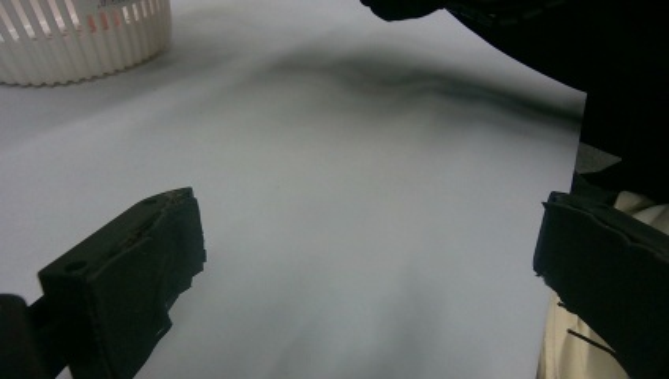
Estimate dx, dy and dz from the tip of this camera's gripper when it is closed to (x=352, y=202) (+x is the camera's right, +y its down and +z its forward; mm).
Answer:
(0, 1, 78)

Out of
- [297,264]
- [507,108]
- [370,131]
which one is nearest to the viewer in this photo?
[297,264]

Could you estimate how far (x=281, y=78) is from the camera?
10.79 inches

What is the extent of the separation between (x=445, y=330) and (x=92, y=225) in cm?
16.6

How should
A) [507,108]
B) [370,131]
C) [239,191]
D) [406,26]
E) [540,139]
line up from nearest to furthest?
[239,191], [370,131], [540,139], [507,108], [406,26]

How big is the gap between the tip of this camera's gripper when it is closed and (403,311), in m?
0.064

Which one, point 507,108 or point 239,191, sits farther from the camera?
point 507,108

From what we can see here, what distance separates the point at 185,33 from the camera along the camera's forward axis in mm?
302

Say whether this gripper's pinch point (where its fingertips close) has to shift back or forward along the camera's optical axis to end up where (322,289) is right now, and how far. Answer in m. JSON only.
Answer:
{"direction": "forward", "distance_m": 0.039}

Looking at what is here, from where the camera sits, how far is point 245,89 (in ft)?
0.833

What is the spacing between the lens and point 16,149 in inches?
7.12

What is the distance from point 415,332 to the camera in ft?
0.474

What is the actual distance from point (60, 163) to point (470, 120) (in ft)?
0.898

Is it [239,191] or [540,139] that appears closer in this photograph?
[239,191]

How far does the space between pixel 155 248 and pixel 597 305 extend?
9.3cm

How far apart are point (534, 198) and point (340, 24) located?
0.269 meters

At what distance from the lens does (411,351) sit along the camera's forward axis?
0.455 ft

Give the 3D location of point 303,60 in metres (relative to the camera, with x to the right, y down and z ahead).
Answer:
(-0.026, -0.113, 0.300)

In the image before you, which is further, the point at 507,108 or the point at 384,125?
the point at 507,108

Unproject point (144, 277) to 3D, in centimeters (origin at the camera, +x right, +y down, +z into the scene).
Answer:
(-3.8, 1.8, 6.8)

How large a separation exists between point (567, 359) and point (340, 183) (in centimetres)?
13.3

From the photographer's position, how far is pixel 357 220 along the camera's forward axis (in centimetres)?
18.3

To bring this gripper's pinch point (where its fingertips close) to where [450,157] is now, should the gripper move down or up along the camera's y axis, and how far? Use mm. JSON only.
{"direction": "up", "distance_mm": 29}

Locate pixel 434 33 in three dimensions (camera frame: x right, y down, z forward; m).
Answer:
(0.119, -0.181, 0.396)

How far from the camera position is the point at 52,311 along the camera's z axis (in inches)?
2.18

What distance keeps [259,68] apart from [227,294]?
0.645 feet

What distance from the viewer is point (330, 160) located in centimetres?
21.3
